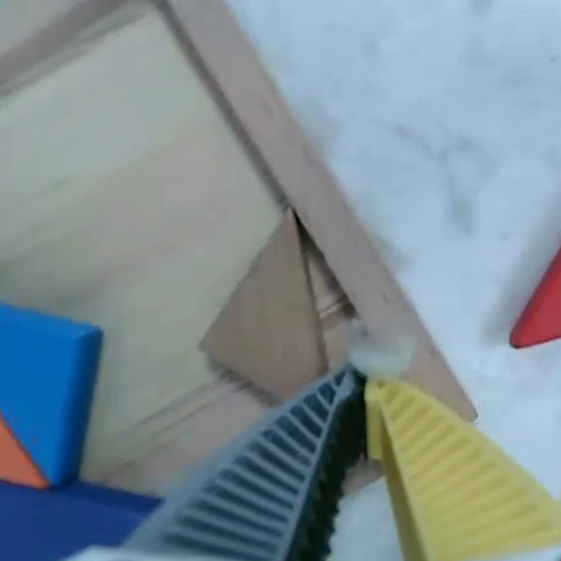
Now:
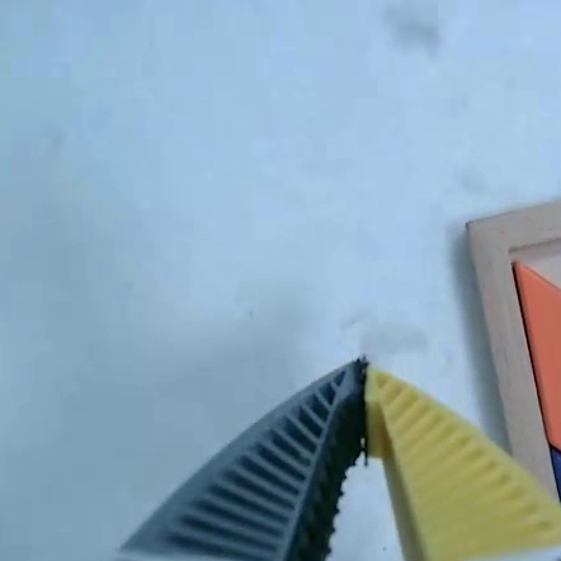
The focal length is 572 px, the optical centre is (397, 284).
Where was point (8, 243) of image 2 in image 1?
out of view
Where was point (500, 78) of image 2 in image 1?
out of view
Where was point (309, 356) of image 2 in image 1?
out of view
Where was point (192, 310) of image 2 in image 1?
out of view
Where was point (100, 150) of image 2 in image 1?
out of view
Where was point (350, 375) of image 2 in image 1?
on the gripper
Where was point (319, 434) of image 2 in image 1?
on the gripper
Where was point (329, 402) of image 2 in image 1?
on the gripper
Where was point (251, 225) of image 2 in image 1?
out of view
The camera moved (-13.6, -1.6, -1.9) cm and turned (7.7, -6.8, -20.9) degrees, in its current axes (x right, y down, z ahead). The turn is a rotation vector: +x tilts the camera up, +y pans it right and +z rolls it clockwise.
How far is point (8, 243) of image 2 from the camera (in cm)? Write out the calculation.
Match in image 1: out of view, so can't triangulate
Depth by eye ~ 19.4 cm
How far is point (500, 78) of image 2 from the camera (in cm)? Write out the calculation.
Match in image 1: out of view, so can't triangulate
Depth by eye ~ 17.4 cm
